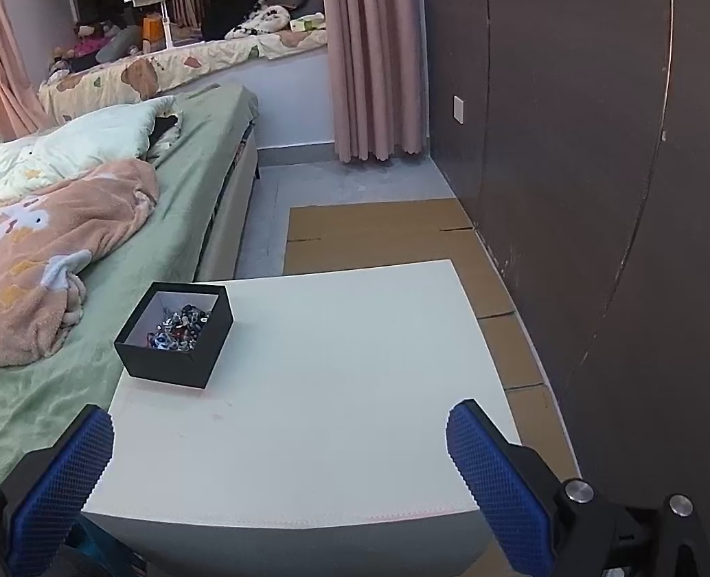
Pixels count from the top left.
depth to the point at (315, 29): 1.63 m.
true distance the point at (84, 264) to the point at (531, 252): 1.04 m.
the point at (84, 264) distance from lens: 0.60 m.
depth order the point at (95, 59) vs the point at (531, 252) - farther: The point at (95, 59).
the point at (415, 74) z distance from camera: 1.69 m.
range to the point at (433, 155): 1.96 m.
